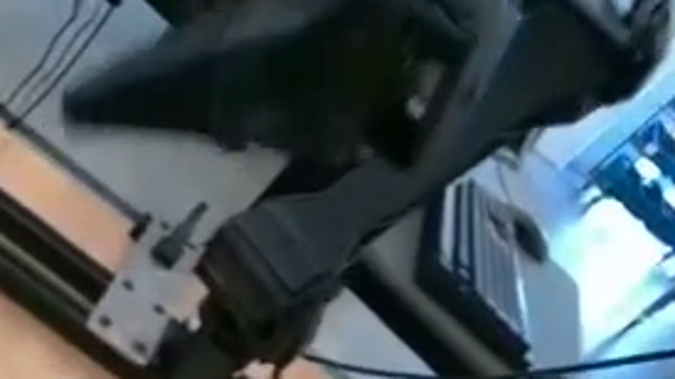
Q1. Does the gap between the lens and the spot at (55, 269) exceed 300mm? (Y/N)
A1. Y

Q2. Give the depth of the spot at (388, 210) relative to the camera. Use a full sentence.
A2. Seen from the camera, the spot at (388, 210) lies at a depth of 528mm.

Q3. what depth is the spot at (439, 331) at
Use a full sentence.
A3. The camera sees the spot at (439, 331) at a depth of 837mm.

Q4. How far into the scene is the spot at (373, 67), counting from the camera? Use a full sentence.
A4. The depth of the spot at (373, 67) is 204mm.

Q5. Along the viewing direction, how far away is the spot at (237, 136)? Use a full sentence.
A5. The estimated depth of the spot at (237, 136) from the camera is 201mm.

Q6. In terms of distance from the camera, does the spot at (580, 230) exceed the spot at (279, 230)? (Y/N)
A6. Y

